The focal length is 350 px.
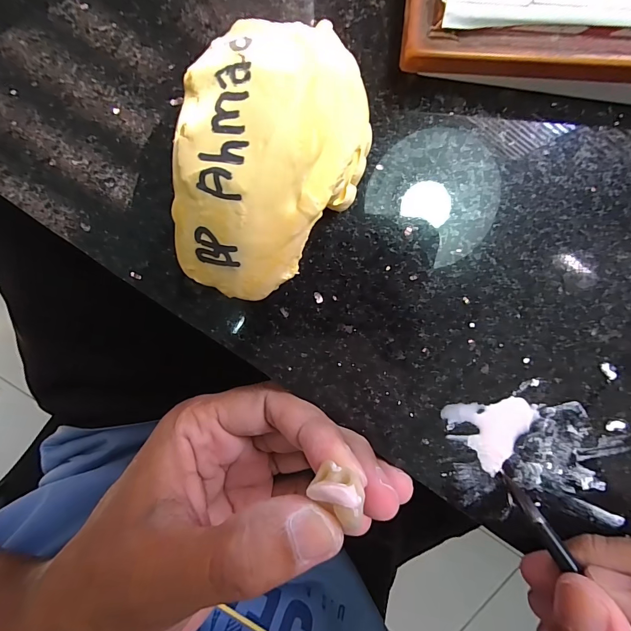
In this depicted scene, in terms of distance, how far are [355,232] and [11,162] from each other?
10.9 centimetres

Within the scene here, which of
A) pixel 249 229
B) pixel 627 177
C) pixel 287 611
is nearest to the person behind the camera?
pixel 249 229

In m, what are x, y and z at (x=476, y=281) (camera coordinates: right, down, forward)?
(0.052, -0.011, 0.115)

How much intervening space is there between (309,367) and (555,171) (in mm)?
99

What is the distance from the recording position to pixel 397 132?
0.11 meters

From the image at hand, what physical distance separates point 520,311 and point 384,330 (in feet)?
0.15

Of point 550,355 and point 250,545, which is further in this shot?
point 550,355

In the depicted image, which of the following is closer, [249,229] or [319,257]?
[249,229]

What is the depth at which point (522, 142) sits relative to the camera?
0.11 meters

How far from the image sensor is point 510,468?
4.93 inches

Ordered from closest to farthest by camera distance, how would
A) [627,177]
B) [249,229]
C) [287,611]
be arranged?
[249,229] → [627,177] → [287,611]

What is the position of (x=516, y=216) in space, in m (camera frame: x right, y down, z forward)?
(0.063, -0.031, 0.112)

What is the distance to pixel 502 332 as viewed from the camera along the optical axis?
0.387ft

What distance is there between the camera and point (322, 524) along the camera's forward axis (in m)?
0.09

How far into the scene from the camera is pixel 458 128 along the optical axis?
4.27 inches

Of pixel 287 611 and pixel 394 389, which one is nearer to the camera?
pixel 394 389

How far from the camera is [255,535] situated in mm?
90

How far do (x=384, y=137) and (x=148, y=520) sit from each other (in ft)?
0.46

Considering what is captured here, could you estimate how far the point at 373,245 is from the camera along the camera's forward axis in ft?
0.38

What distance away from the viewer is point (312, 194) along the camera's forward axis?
84mm

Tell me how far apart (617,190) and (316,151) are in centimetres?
9.9

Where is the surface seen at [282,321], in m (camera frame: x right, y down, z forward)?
(-0.011, 0.002, 0.118)
